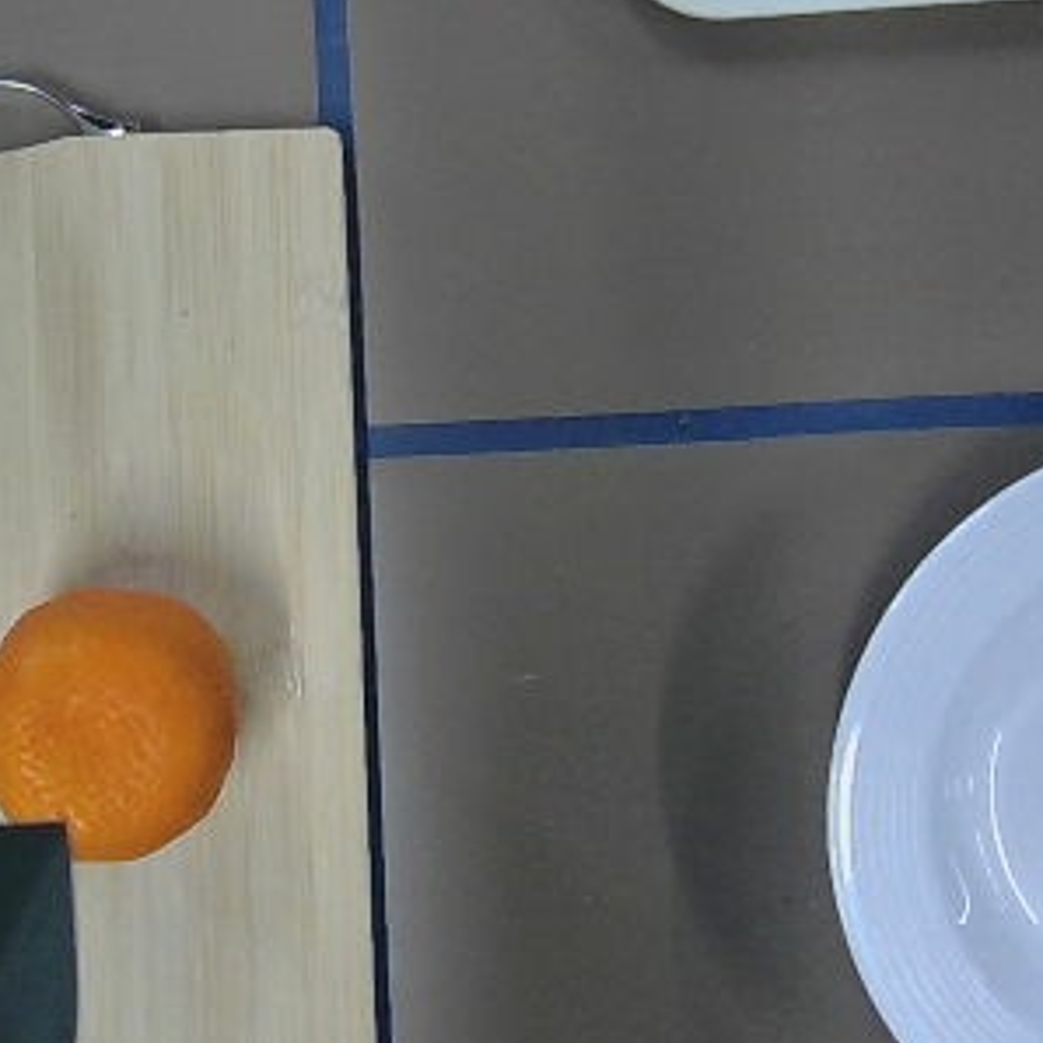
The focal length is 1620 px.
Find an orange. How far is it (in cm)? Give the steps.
Pixel: (110, 687)
Endpoints: (105, 589), (105, 859)
Size in pixels = 859 - 589 = 270 px
Physical size ≈ 7.1 cm
Depth = focal length · physical size / size in pixels = 1620 · 7.1 / 270 = 42.6 cm
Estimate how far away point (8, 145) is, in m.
0.488
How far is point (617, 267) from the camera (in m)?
0.491
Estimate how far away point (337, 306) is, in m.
0.483
